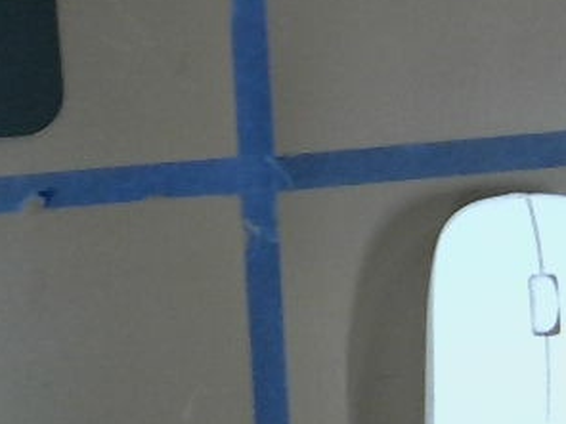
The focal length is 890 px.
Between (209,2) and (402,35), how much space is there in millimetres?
53

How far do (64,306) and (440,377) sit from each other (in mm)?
102

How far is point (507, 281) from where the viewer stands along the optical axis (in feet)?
0.79

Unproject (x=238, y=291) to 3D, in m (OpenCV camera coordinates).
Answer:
(-0.013, 0.022, 0.249)

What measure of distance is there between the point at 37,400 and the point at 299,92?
0.366ft

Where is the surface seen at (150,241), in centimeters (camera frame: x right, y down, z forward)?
(-3.6, 0.8, 24.2)

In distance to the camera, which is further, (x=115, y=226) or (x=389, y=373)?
(x=389, y=373)

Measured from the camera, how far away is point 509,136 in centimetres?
25.4

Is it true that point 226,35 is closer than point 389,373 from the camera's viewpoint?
Yes

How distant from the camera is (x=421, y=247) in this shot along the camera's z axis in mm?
256

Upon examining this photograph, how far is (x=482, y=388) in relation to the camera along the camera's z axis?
241 mm

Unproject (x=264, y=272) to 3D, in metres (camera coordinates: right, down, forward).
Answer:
(-0.005, 0.017, 0.249)

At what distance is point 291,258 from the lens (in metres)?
0.25

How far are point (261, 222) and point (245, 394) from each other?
0.05 m

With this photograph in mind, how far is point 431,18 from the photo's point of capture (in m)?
0.24

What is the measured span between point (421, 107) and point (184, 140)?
6.6 cm

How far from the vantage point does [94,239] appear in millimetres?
239

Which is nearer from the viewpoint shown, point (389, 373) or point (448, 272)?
point (448, 272)

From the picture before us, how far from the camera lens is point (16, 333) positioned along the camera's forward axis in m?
0.24

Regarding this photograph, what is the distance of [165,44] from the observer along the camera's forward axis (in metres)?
0.23

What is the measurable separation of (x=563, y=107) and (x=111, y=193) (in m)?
0.13
